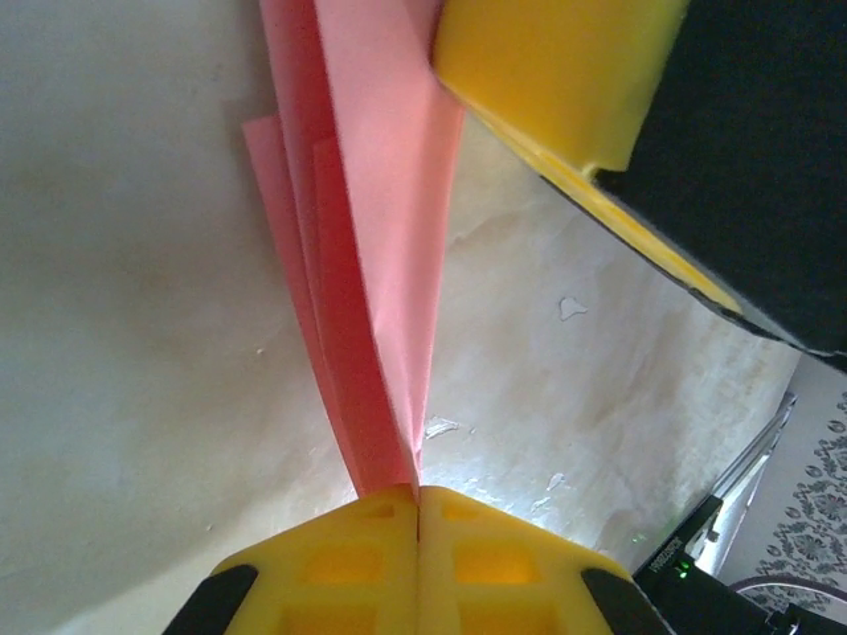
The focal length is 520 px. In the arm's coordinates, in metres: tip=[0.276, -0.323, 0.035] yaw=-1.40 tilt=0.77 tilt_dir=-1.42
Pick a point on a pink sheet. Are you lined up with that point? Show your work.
Pink sheet: pixel (354, 162)
Where the gripper would land if lowered straight down: (379, 479)
Offset right in the picture: about 0.000 m
Offset up in the picture: about 0.059 m
Picture right, in the arm's axes = (cos(yaw), sin(yaw)) = (cos(-1.40), sin(-1.40)) = (0.170, -0.985)
Picture up, in the arm's axes = (-sin(yaw), cos(yaw)) = (0.985, 0.170)
Move = offset right * picture right + offset up * picture up = 0.000 * (0.170, -0.985) + 0.059 * (0.985, 0.170) = (0.058, 0.010) m
Goal = tip + move = (0.276, -0.323) + (0.058, 0.010) = (0.334, -0.313) m
Distance to move = sqrt(0.058^2 + 0.010^2) = 0.059 m
Lined up (within 0.02 m)? 0.059 >= 0.02, so no
